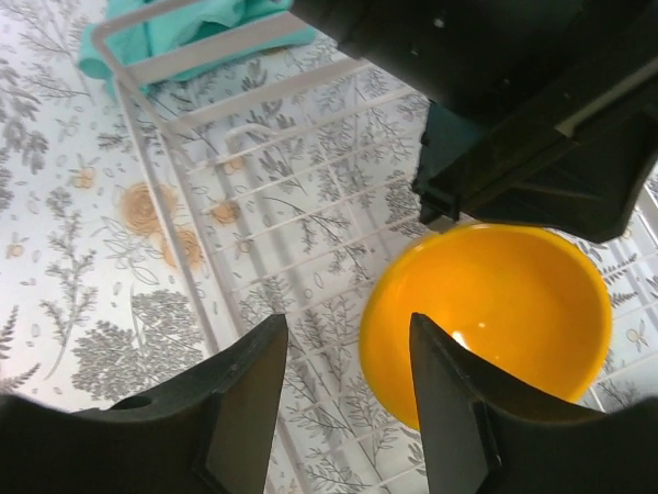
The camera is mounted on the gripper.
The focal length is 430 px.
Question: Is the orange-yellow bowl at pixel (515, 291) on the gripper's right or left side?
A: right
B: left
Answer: A: right

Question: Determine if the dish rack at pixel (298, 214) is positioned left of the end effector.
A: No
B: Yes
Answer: B: Yes

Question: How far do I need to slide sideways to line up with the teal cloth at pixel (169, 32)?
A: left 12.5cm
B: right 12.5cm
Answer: A: left 12.5cm

